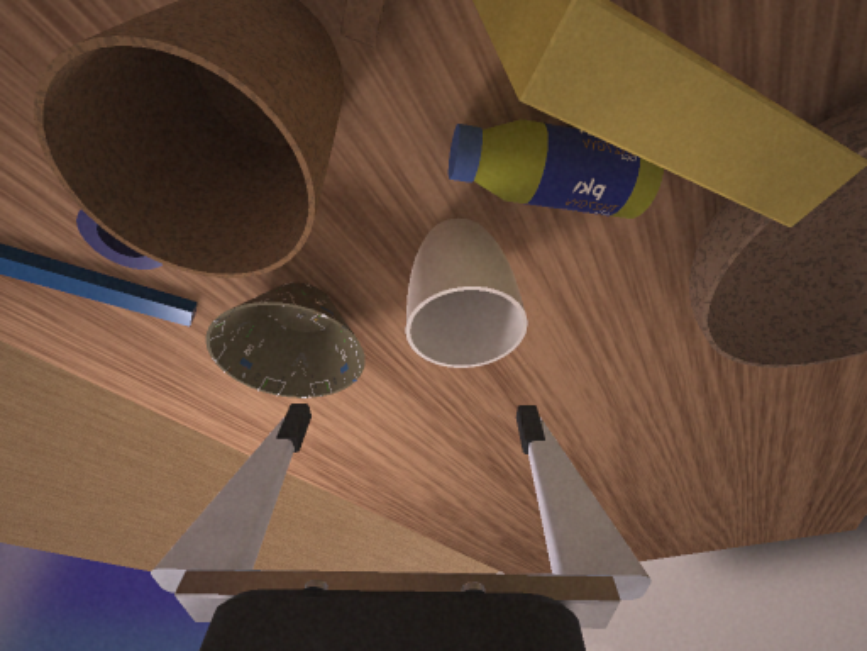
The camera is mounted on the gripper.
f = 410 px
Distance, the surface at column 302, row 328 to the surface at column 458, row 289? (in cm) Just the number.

19.1

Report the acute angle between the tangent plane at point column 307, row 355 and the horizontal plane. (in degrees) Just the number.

60

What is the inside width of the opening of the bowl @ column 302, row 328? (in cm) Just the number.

11.2

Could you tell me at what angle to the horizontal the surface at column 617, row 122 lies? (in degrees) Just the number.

0

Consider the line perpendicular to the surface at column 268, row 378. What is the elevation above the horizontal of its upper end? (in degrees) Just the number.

30

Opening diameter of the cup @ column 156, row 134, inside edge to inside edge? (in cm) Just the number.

8.2

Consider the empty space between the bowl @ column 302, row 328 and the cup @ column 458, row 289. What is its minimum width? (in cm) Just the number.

4.9

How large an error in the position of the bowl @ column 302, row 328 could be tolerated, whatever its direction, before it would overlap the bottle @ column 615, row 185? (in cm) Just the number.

12.2

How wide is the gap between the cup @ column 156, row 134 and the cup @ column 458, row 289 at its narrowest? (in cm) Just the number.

7.9

